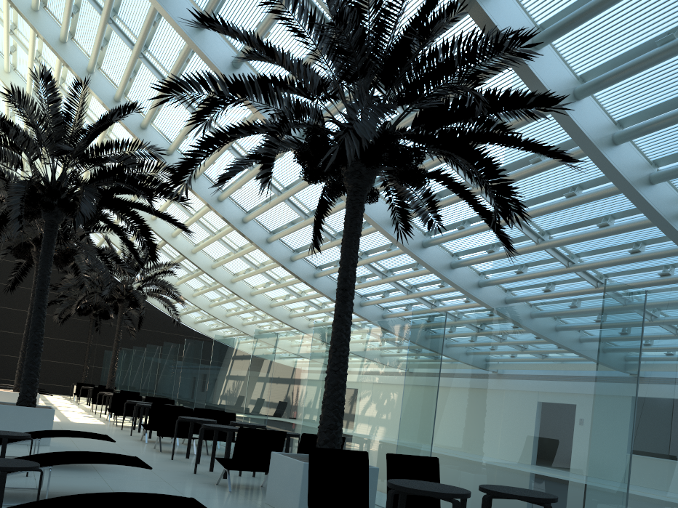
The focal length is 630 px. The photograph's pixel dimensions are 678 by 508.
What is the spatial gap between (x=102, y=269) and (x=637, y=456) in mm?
14982

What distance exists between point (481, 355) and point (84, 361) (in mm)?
28673

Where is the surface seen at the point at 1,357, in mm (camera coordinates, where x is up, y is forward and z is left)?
(-5367, 32582, 17573)

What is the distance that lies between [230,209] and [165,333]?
19100 mm

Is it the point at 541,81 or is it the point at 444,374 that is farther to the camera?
the point at 541,81

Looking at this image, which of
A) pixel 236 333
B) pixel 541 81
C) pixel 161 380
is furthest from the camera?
pixel 236 333

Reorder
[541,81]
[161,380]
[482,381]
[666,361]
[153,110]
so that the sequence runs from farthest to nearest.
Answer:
[161,380], [153,110], [541,81], [482,381], [666,361]

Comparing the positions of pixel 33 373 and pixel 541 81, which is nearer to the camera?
pixel 541 81

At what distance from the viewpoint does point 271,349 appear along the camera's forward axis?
12860 millimetres

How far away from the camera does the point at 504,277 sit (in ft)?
50.1

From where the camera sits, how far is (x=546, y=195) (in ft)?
40.3

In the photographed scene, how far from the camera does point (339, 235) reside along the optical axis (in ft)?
59.2

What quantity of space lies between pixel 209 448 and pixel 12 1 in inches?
508

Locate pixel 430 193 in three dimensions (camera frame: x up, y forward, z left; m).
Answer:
(0.90, 10.02, -1.40)

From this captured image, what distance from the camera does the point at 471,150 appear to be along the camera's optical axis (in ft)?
25.3

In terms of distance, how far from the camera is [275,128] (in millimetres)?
6724

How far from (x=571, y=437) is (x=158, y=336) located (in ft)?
109

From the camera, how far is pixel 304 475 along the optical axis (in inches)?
268

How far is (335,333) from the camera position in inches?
310

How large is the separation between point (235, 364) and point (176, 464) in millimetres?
4878

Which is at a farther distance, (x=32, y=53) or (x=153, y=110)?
(x=32, y=53)

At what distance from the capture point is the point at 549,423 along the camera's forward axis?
6.08 m

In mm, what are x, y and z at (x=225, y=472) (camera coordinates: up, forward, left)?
(-3293, 9256, 1739)
